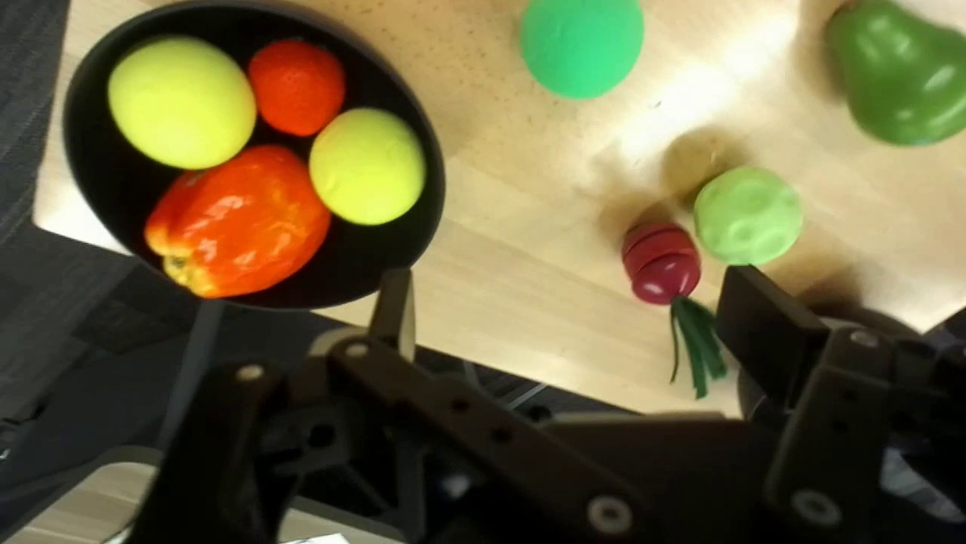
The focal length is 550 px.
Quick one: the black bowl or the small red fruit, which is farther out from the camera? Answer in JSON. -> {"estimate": "black bowl"}
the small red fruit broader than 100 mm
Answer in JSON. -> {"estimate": false}
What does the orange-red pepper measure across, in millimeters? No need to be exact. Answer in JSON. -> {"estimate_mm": 86}
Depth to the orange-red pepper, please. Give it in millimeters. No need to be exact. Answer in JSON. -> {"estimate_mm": 276}
